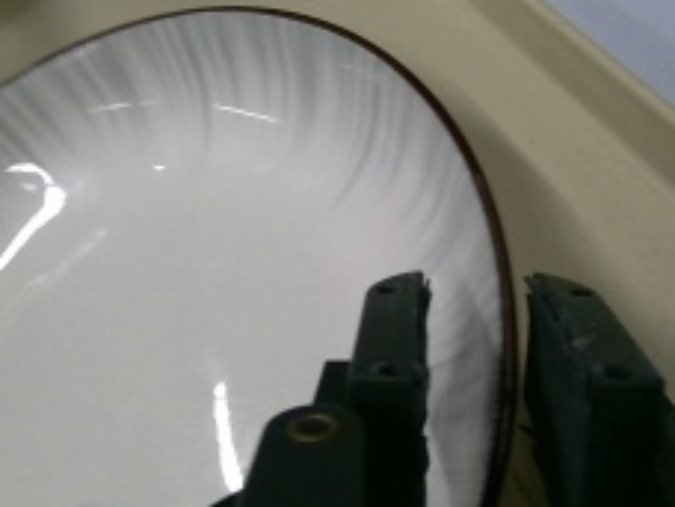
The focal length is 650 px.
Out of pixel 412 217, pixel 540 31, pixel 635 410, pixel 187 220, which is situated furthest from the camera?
pixel 187 220

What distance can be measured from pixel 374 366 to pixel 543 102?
98 mm

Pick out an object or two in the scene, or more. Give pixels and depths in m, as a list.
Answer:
- plate (125, 292): 0.173 m

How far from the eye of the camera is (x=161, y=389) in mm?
154

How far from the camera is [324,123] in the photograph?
6.00 inches

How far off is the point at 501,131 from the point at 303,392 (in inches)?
2.92

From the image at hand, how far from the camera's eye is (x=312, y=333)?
0.447 feet

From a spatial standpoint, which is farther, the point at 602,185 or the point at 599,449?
the point at 602,185

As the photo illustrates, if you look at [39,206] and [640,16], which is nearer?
[640,16]

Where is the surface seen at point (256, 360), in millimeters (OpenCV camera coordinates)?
(-17, 23, 141)

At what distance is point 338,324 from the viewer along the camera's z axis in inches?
5.25

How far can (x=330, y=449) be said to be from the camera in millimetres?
61

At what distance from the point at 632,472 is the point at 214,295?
4.46 inches

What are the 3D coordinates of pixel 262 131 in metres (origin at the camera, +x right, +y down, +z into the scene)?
(-0.019, -0.031, 0.169)

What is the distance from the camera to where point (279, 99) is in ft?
0.538

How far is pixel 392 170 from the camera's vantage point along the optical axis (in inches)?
5.24

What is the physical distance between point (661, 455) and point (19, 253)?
0.182 metres

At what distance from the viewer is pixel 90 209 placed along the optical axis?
0.189 metres
